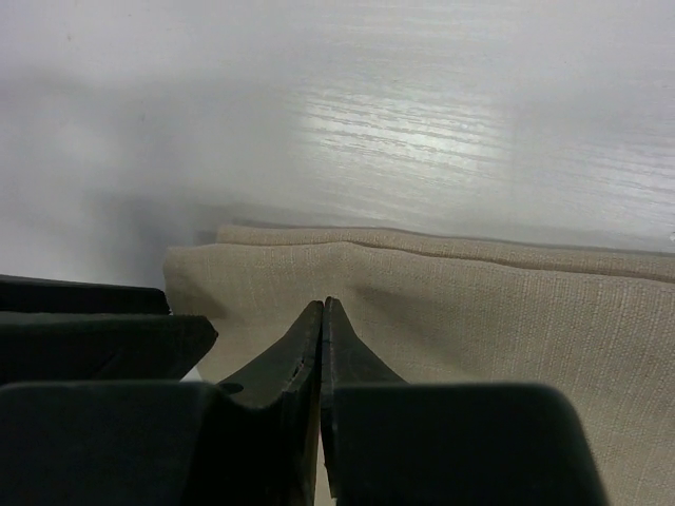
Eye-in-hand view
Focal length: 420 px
**does the napkin at (496, 306) sit further than 80 mm away from the lens
Reply YES or NO.**
YES

**Which of the spot at pixel (445, 452) or the spot at pixel (360, 378) is the shorter distance from the camera?**
the spot at pixel (445, 452)

**Estimate how far from the lens the spot at pixel (429, 284) is.**
151 mm

**If I drew a straight line from the napkin at (496, 306) to the spot at pixel (429, 284), how long would it be?**
24 mm

**Give the depth of the spot at pixel (638, 52) relative to the camera.**
120 mm

**How far is the spot at pixel (193, 178) from where the picture was taken?**
194 mm

**Which is farther away in this picture, the spot at pixel (248, 325) or the spot at pixel (577, 183)?**
the spot at pixel (248, 325)

